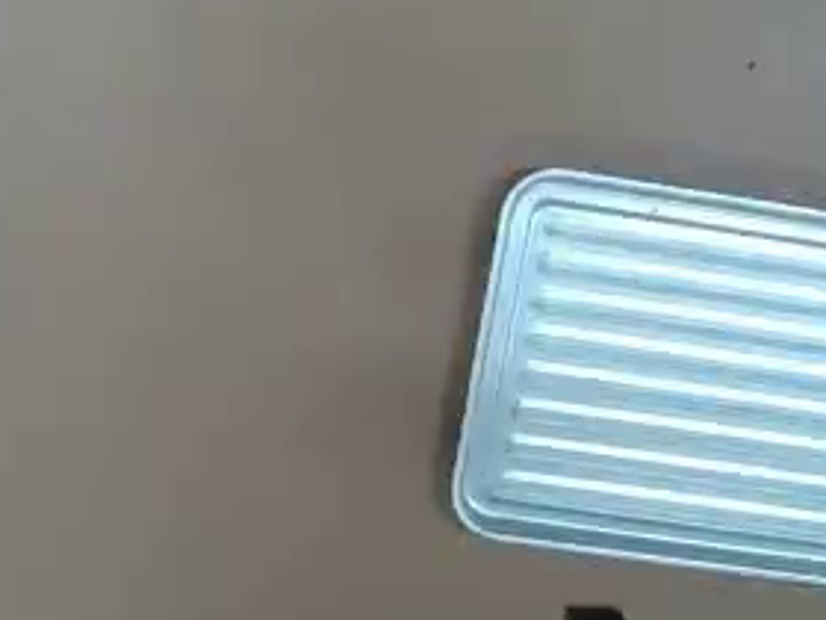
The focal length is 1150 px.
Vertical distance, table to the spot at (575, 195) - 1.5 centimetres
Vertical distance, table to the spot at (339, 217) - 0.0 centimetres
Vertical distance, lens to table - 59.1 centimetres
